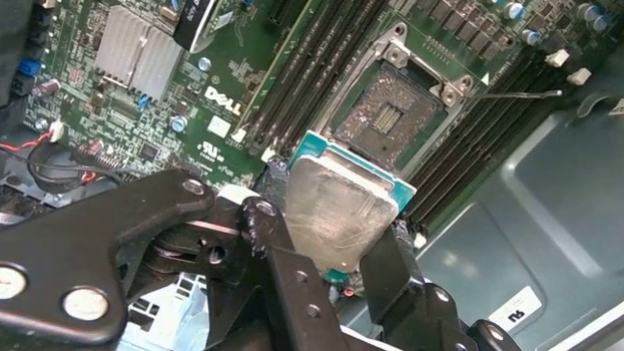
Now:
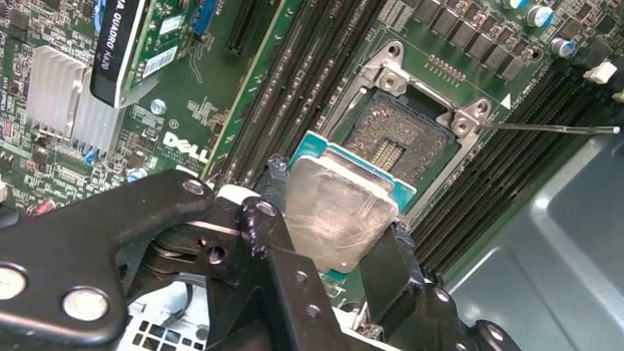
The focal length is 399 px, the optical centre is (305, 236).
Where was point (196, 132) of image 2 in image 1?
[233, 88]
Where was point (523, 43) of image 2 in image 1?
[500, 32]
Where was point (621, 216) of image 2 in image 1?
[568, 171]
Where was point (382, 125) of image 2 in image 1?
[385, 91]
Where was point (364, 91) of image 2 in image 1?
[373, 62]
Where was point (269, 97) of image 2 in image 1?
[297, 62]
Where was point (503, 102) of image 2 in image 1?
[483, 79]
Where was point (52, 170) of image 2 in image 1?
[106, 114]
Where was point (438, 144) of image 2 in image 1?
[429, 111]
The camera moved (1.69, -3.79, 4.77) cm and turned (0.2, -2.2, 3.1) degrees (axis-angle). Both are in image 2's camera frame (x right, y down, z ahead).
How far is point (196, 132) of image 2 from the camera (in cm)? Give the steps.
Same point in image 1: (233, 88)
Lens distortion: small
Without the rotation = (233, 88) rotated by (-0.2, 2.2, -3.1) degrees = (241, 94)
Parallax in x = 241 - 196 = 45 px
Pixels from centre = 241 - 305 = -64 px
Depth = (focal length × move right - pixels from centre × move ahead) / parallax = (399 × 1.69 - (-64) × 4.77) / 45 = (674.31 - (-305.28)) / 45 = 979.59 / 45 = 21.8 cm
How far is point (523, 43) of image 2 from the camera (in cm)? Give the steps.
Same point in image 1: (500, 32)
Lens distortion: small
Without the rotation = (500, 32) rotated by (-0.2, 2.2, -3.1) degrees = (507, 19)
Parallax in y = 19 - 43 = -24 px
Pixels from centre = 19 - 236 = -217 px
Depth = (focal length × move down - pixels from centre × move ahead) / parallax = (399 × (-3.79) - (-217) × 4.77) / (-24) = (-1512.21 - (-1035.09)) / (-24) = -477.12 / (-24) = 19.9 cm
